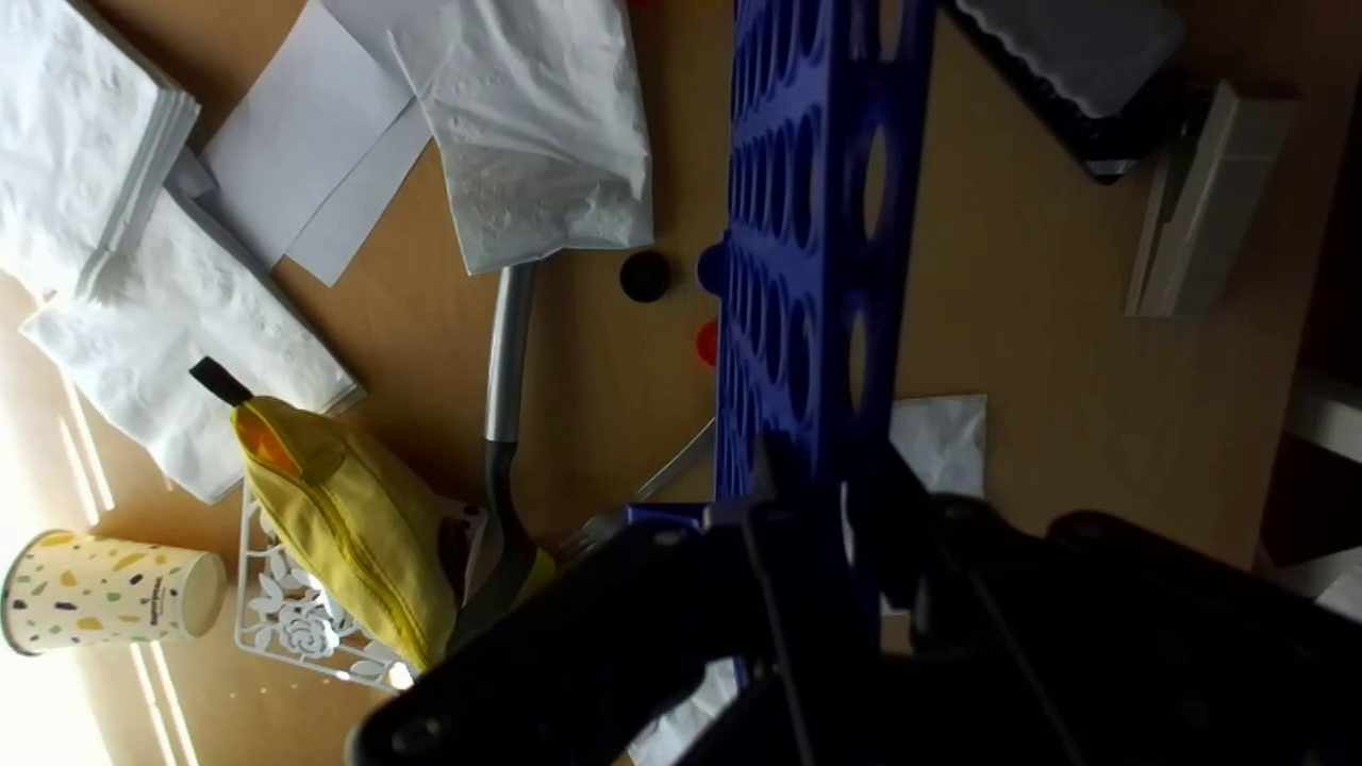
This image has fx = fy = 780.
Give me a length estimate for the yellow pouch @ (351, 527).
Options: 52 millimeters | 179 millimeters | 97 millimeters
179 millimeters
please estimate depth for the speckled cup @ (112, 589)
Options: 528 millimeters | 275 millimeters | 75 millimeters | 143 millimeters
528 millimeters
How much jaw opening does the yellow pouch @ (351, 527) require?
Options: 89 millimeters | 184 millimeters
89 millimeters
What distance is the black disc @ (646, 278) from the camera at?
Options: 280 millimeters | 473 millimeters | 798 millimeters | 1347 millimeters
473 millimeters
